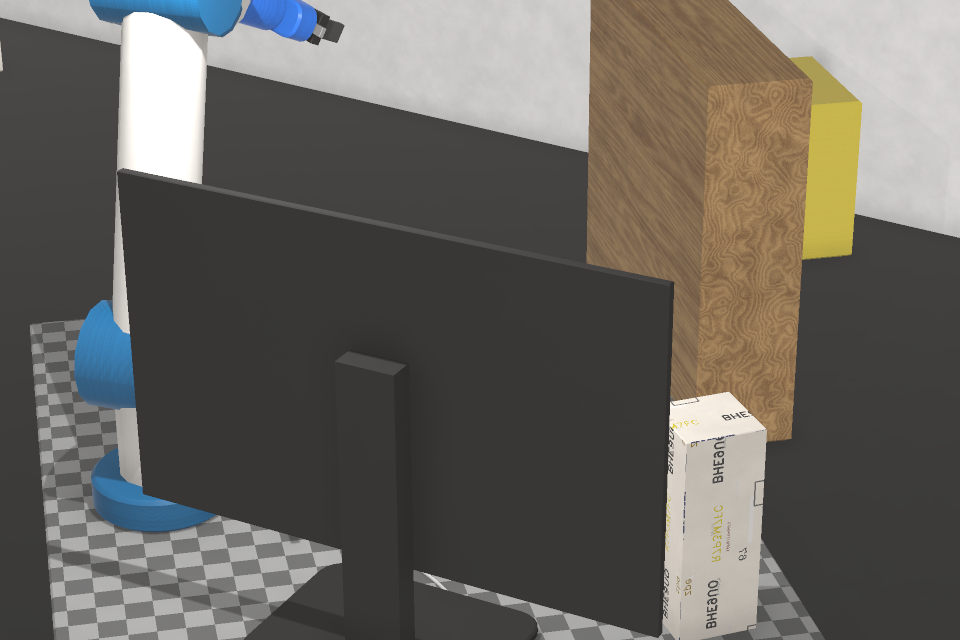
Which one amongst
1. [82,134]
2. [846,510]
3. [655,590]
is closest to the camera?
[655,590]

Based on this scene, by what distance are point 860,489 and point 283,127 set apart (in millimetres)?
1901

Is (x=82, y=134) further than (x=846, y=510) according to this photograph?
Yes

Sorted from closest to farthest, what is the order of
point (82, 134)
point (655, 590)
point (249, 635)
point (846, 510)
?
1. point (655, 590)
2. point (249, 635)
3. point (846, 510)
4. point (82, 134)

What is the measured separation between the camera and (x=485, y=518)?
6.066ft

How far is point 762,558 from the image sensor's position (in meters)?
2.08

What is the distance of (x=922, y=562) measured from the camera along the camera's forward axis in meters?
3.31

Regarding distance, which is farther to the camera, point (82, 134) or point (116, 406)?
point (82, 134)

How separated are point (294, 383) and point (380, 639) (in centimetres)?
23.2

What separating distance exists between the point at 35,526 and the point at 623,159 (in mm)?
1182

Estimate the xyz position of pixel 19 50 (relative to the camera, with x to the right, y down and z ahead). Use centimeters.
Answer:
(-110.8, -64.9, 543.4)

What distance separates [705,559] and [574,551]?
15.8 cm

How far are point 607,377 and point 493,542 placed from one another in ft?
0.66

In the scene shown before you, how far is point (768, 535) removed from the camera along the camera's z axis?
3376 mm

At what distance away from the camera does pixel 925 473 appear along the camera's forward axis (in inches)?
139.50

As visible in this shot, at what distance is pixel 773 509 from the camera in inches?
135.64

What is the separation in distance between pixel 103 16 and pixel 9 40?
3.58 meters

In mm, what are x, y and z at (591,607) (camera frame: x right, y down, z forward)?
(90, 233, 1832)

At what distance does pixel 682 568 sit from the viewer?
6.299 ft

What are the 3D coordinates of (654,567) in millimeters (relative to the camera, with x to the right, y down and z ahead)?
(138, 196, 1786)

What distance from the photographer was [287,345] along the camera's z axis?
6.160 feet

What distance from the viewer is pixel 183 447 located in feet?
6.50
